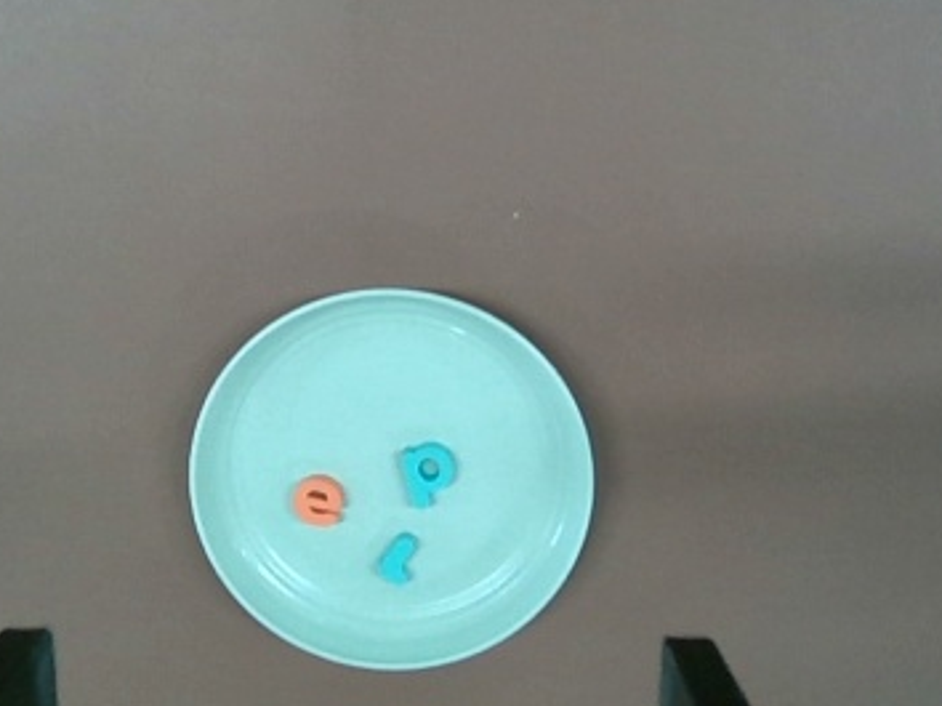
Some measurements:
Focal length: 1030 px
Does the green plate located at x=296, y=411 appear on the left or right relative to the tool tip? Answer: left
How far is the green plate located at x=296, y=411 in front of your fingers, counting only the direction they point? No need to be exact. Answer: 14 inches
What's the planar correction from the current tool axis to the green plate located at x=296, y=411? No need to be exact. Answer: 2 inches left, 2 inches down
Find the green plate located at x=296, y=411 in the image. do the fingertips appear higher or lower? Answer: lower
